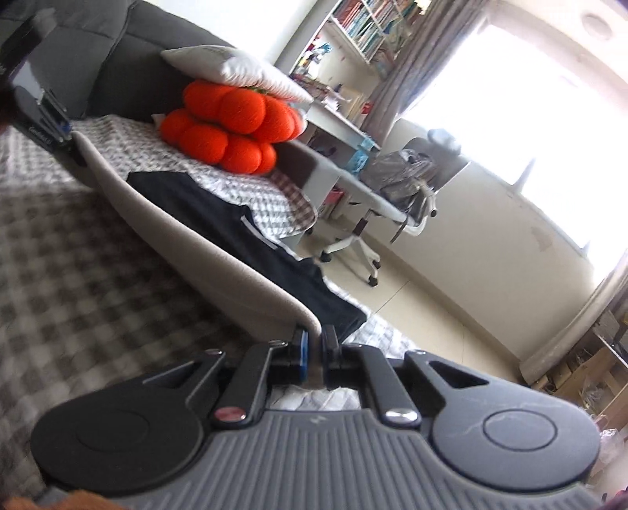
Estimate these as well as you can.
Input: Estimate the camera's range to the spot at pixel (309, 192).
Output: 938 mm
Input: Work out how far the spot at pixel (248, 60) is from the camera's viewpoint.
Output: 635 mm
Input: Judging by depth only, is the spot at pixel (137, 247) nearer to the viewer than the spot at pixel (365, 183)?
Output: yes
